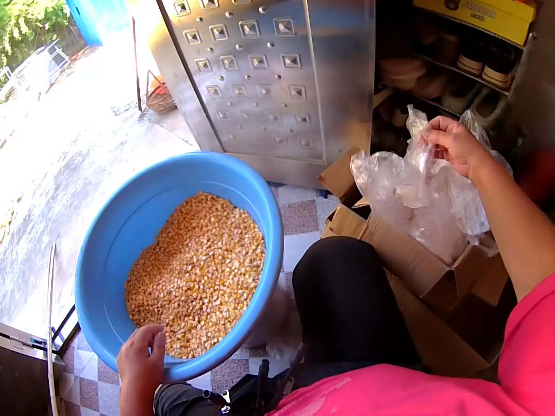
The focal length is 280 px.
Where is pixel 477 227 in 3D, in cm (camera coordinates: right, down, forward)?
(34.5, 3.0, 40.3)

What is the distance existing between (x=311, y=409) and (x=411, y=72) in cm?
85.9

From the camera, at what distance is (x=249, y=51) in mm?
649

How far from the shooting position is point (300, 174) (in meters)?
1.155

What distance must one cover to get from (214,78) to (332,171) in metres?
0.441

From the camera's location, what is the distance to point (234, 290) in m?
0.504

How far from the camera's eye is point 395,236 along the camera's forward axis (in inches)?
19.11

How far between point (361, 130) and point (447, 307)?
526mm

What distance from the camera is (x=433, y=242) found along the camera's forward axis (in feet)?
1.455

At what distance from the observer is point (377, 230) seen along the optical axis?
517mm

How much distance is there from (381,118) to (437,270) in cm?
68.5

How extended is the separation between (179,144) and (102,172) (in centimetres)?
73.2

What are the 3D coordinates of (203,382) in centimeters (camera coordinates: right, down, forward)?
(-24.1, 52.6, 72.6)

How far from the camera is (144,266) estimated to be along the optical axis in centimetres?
62.3

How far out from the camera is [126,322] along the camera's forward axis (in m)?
0.513

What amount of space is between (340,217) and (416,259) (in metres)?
0.249

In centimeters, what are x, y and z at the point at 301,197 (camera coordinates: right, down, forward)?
(9.4, -4.2, 109.4)

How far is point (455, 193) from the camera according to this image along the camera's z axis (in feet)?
1.531
